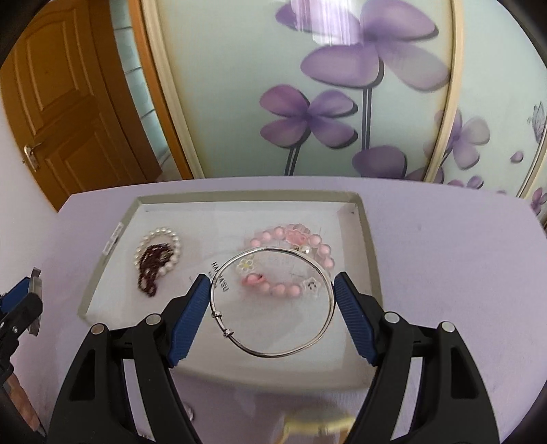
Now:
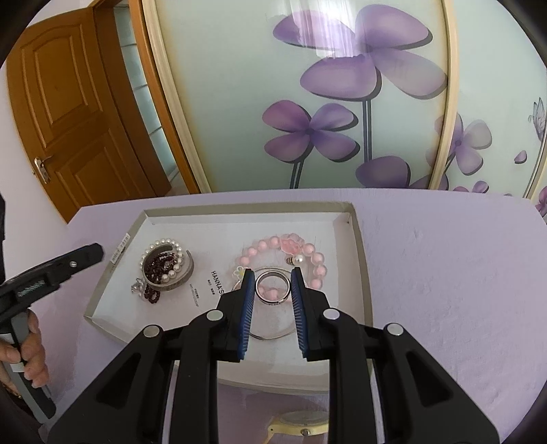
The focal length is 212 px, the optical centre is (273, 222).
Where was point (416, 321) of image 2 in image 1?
[423, 312]
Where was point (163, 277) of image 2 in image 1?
[160, 269]
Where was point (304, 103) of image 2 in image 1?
[303, 89]
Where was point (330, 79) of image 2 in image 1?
[331, 65]
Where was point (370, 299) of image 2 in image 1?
[381, 294]
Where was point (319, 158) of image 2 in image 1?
[316, 144]
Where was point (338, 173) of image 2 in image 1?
[335, 160]
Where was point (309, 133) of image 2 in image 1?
[307, 119]
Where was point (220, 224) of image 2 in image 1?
[219, 212]
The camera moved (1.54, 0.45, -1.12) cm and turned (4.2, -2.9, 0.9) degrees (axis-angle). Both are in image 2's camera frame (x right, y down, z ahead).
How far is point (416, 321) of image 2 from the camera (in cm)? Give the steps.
In image 1: (423, 312)
Lens distortion: too large to triangulate
Estimated depth: about 14.1 cm
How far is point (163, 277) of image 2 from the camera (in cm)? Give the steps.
In image 1: (160, 269)
Lens distortion: too large to triangulate
Estimated depth: about 21.0 cm
